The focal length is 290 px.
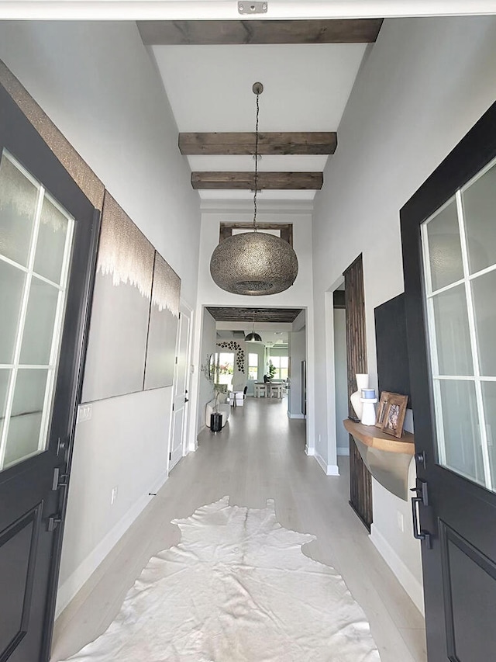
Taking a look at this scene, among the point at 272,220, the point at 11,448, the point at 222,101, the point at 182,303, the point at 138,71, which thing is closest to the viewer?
the point at 11,448

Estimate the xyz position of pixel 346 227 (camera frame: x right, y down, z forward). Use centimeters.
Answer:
(115, -121, 340)

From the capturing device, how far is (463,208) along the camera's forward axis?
3.85 ft

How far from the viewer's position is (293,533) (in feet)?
8.20

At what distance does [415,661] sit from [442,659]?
1.16 ft

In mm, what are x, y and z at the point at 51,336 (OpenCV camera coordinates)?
(-921, 25, 1370)

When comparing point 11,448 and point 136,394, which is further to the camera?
point 136,394

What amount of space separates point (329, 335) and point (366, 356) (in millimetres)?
1485

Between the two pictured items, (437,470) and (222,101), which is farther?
(222,101)

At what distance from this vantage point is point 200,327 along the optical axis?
17.5 feet

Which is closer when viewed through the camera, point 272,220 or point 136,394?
point 136,394

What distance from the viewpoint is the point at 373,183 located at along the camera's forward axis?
2.63m

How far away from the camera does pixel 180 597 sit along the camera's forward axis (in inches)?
69.0

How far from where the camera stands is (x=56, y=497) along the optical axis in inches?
54.4

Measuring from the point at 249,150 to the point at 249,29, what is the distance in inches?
57.0

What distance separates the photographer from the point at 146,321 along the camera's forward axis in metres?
2.84

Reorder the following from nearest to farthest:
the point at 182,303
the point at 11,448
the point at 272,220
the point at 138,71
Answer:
the point at 11,448
the point at 138,71
the point at 182,303
the point at 272,220

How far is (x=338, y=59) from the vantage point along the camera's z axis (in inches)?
119

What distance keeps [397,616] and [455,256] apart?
1990mm

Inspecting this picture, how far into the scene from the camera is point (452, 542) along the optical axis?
3.67 feet

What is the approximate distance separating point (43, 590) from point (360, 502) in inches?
101

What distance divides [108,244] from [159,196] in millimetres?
1517

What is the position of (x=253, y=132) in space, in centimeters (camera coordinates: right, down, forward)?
(8, -273, 403)
